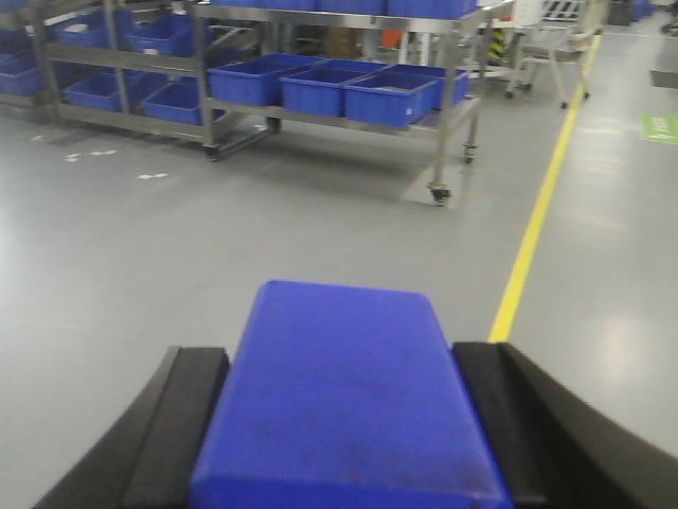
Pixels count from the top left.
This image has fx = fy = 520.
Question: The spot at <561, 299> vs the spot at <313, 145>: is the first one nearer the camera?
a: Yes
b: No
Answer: a

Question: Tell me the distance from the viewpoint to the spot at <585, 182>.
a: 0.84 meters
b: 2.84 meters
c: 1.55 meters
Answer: b

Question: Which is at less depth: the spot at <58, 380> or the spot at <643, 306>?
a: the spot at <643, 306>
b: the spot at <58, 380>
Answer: b

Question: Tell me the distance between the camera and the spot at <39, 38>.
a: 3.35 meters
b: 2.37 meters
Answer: a

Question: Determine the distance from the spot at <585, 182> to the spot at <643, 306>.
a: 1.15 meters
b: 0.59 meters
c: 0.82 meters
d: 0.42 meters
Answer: a

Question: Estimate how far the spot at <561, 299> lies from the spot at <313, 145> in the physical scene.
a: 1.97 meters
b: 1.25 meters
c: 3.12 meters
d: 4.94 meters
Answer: a

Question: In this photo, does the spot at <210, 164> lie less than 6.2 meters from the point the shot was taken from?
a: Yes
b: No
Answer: a

